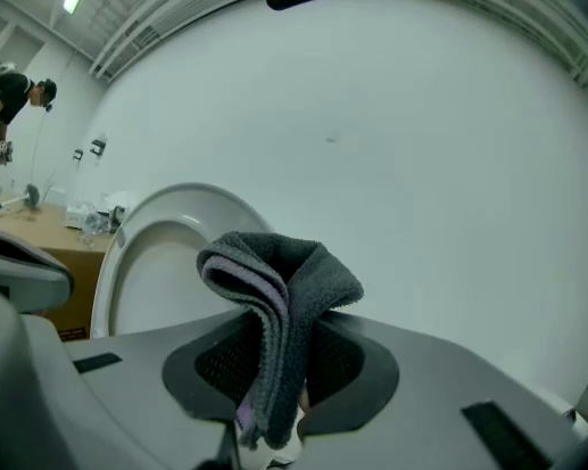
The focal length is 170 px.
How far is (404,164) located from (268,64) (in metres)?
0.47

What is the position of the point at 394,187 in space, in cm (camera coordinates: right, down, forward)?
(19.5, -9.0, 30.0)

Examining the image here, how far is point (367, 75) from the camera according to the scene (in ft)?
1.15

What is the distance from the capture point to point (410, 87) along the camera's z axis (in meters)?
0.35

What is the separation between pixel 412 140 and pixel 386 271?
29.9cm

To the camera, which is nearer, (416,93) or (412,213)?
(412,213)

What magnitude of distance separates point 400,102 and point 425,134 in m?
0.11

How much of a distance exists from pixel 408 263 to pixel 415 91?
49.7cm

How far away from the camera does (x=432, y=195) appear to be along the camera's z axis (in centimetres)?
29.6

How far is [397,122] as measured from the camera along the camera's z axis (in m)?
0.32

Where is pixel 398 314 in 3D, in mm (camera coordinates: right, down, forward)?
(188, 145, 270)

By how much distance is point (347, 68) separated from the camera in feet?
1.17

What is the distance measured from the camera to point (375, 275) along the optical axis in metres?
0.28

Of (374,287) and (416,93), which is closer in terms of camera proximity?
(374,287)

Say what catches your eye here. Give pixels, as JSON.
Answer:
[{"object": "person", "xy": [7, 107]}, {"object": "cloth", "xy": [275, 282]}, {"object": "seat", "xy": [154, 262]}]

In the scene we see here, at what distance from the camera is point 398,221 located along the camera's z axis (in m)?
0.29

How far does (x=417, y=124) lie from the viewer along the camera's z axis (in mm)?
323

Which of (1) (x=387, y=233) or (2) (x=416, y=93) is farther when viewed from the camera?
(2) (x=416, y=93)
